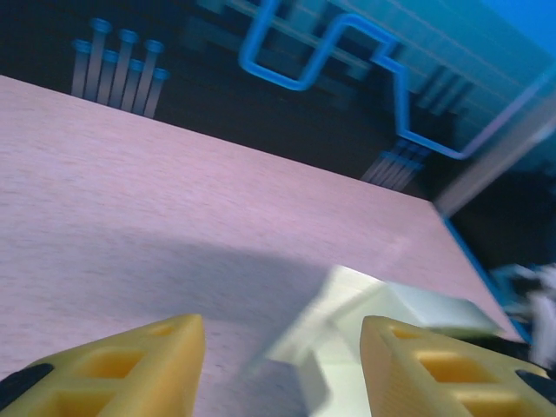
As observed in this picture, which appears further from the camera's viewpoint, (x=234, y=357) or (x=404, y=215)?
(x=404, y=215)

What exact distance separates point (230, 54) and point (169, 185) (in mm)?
233

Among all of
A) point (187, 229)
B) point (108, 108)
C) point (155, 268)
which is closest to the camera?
point (155, 268)

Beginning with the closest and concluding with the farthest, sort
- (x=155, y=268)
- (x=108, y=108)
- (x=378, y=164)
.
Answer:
1. (x=155, y=268)
2. (x=108, y=108)
3. (x=378, y=164)

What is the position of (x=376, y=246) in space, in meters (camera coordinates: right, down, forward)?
(0.191, 0.074, 0.654)

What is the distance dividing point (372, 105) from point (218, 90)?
30.2cm

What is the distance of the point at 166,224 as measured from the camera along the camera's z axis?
0.45m

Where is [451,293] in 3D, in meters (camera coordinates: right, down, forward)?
(0.345, 0.169, 0.668)

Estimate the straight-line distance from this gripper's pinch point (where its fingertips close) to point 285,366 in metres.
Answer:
0.34

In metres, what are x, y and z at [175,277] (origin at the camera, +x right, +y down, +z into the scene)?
(-0.122, 0.083, 0.404)

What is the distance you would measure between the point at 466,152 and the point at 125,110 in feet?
2.50

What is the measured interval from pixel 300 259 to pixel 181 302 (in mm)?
206

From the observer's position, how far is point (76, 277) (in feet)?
1.14

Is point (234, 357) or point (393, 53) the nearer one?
point (234, 357)

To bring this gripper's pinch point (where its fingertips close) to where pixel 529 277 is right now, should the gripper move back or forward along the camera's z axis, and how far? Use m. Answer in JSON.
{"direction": "forward", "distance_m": 0.177}

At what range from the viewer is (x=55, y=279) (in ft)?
1.11

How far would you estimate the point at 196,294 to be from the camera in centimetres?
40.2

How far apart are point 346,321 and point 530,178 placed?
771 millimetres

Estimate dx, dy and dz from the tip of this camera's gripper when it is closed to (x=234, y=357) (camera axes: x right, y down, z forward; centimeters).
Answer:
(-4.9, 13.0, 27.8)

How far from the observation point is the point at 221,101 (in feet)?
1.96

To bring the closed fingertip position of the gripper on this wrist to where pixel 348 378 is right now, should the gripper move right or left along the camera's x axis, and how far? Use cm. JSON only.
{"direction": "right", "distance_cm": 6.0}

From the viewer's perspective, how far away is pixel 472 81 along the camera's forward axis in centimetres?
67.4

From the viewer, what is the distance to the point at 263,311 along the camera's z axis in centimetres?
43.0

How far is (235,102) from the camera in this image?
604 mm

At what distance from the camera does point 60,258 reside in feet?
1.16

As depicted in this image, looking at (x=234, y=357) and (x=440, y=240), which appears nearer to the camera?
(x=234, y=357)

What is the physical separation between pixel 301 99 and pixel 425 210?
47.1cm
